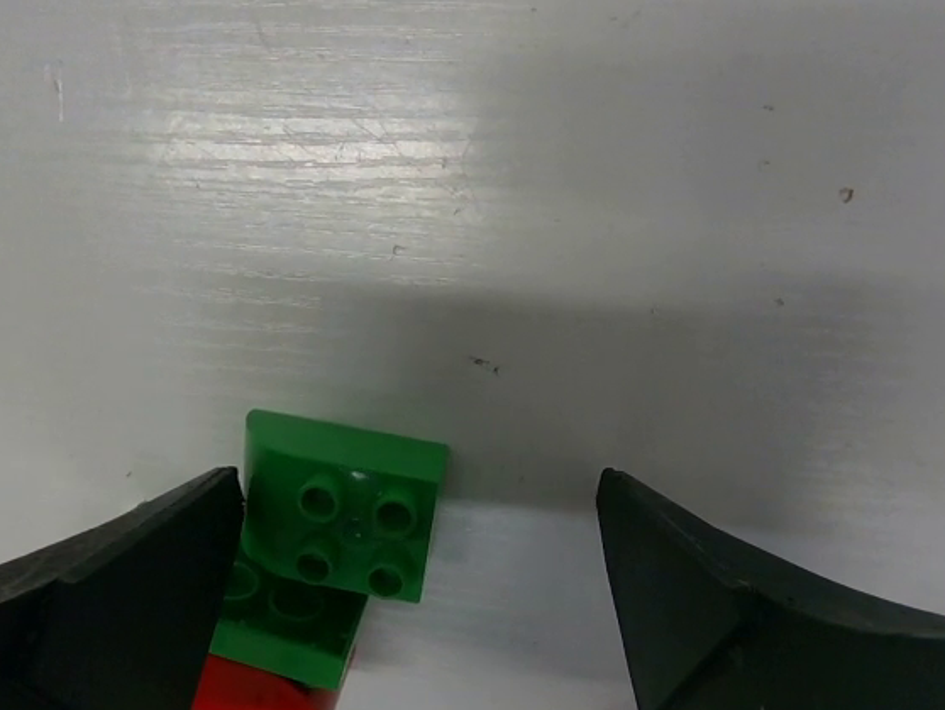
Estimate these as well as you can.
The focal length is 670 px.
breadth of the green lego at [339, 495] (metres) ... 0.040
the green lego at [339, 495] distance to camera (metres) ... 0.136
